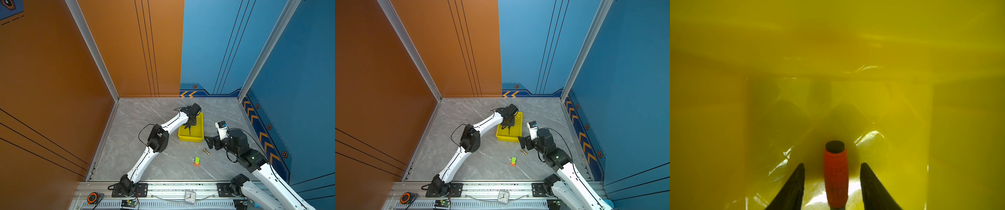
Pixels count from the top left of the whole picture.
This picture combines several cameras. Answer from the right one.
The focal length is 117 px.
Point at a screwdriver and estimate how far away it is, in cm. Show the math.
Pixel: (835, 174)
Edge pixels: (824, 174), (848, 174)
Size in the image = 848 − 824 = 24 px
Actual size ≈ 1.8 cm
Distance = focal length × actual size ÷ size in the image = 117 × 1.8 ÷ 24 = 8.8 cm
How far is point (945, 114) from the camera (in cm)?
9.7
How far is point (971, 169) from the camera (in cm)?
8.2
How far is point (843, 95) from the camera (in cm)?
9.9
